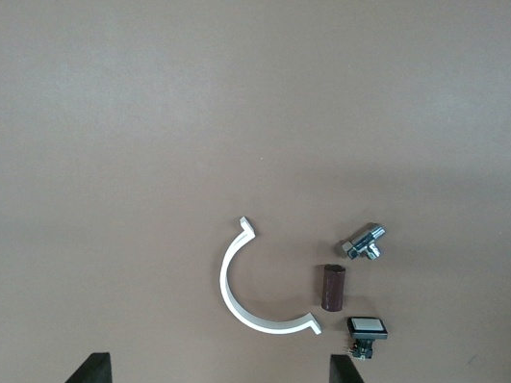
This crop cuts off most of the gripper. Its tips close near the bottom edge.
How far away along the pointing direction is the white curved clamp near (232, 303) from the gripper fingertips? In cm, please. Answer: approx. 36.2cm
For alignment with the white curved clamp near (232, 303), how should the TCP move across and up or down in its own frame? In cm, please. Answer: left 0.6cm / down 6.7cm
